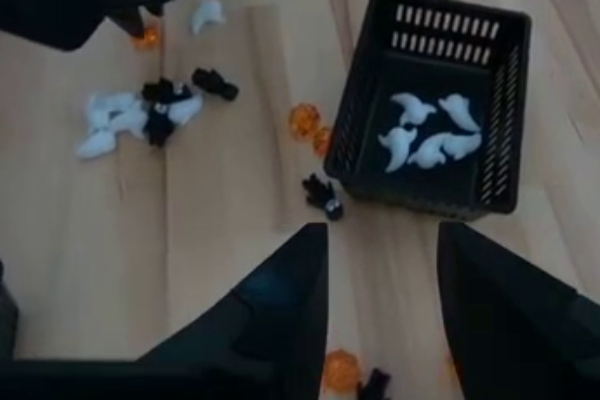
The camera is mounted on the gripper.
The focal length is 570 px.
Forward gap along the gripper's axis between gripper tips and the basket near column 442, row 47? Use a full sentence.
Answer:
Projected onto the approach axis, the distance from the fingertips to the basket near column 442, row 47 comes to 0.333 metres.
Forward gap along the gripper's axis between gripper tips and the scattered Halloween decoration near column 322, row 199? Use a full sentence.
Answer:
Projected onto the approach axis, the distance from the fingertips to the scattered Halloween decoration near column 322, row 199 comes to 0.243 metres.
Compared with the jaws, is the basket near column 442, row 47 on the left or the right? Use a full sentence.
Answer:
With the gripper as reference, the basket near column 442, row 47 sits to the right.
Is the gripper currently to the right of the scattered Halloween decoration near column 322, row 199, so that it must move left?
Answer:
yes
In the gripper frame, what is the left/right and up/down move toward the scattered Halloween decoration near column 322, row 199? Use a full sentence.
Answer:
To center the scattered Halloween decoration near column 322, row 199 on the tool axis, the gripper moves 0.014 metres to the left and 0.107 metres down.
